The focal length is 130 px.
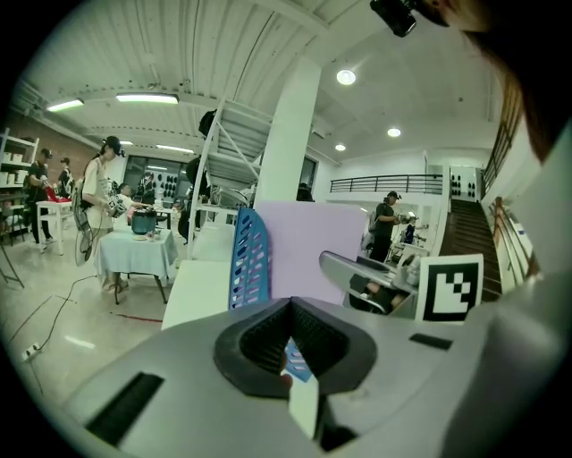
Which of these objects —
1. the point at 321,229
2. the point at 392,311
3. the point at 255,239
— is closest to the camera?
the point at 392,311

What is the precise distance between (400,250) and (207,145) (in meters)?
2.842

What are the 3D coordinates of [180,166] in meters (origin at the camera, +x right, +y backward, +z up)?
(-4.360, -4.356, 2.550)

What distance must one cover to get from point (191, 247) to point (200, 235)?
0.834 metres

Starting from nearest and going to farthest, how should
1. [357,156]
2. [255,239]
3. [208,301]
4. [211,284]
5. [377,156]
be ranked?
[255,239] < [208,301] < [211,284] < [377,156] < [357,156]

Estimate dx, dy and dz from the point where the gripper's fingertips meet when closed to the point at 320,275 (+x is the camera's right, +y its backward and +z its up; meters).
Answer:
(0.040, -0.082, -0.015)

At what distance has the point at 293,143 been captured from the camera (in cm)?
90.2

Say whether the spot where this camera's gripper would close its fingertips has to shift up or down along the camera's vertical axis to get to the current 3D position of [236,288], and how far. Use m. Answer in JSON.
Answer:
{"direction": "down", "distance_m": 0.090}

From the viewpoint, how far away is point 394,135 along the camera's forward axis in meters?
3.870

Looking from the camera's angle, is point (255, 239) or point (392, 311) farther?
point (255, 239)

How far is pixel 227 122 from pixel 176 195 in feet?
17.436

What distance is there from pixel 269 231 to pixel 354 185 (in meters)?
7.439

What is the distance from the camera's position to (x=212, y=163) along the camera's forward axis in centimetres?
112.4

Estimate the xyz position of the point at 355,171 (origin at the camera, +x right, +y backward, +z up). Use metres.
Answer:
(3.588, -6.447, 3.102)

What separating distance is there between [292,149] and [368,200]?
610.6 cm

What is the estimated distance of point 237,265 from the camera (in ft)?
0.962

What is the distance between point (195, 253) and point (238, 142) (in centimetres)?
139.0

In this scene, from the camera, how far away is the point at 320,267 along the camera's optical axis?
193 mm

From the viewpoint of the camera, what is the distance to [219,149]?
5.617 feet

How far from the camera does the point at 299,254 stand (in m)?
0.215

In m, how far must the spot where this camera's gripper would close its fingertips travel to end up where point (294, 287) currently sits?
0.118

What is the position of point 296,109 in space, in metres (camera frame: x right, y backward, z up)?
(0.065, -0.851, 0.940)

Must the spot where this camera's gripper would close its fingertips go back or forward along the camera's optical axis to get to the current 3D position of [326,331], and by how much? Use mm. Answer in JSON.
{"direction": "back", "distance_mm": 43}

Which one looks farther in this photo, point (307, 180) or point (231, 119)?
point (307, 180)

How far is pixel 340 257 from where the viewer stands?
0.556 ft

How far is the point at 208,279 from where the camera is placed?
0.505 m

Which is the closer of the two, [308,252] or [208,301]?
[308,252]
